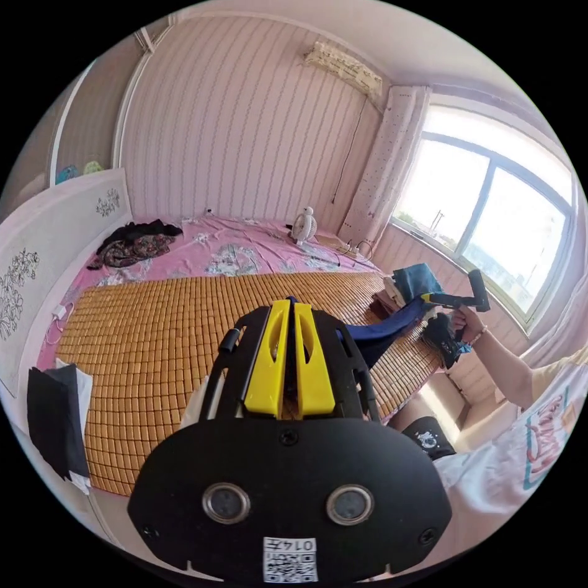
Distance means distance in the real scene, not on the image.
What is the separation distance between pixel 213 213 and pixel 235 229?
0.474 meters

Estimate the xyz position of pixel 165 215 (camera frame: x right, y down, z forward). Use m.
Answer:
(-1.226, -0.762, 1.315)

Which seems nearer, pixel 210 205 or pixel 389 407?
pixel 389 407

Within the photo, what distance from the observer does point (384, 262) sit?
5.854ft

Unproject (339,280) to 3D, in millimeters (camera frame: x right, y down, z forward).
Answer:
(273, -81, 1023)

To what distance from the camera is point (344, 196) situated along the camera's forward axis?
6.279 feet

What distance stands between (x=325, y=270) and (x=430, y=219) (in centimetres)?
146.3

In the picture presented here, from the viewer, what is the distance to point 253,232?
1328 millimetres

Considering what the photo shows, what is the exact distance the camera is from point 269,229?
1460mm

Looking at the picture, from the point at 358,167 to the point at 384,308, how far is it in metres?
1.856

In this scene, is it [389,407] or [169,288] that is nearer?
[389,407]

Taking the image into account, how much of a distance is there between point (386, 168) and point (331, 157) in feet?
2.002

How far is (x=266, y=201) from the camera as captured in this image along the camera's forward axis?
165.2cm

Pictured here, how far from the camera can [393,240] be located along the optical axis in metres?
1.670

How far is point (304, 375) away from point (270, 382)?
0.58 inches

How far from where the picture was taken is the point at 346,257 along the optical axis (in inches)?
53.52

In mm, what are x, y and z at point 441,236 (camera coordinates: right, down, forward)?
(1503, -607, 1340)

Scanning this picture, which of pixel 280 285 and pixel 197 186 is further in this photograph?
pixel 197 186

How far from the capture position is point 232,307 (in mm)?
652

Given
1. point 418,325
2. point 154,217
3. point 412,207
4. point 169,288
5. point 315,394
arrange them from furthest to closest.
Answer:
point 412,207 > point 154,217 > point 418,325 > point 169,288 > point 315,394

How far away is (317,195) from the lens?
179.9cm

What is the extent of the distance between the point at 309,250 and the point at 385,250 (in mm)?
1035

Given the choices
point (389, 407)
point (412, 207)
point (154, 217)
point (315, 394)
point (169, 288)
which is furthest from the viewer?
point (412, 207)
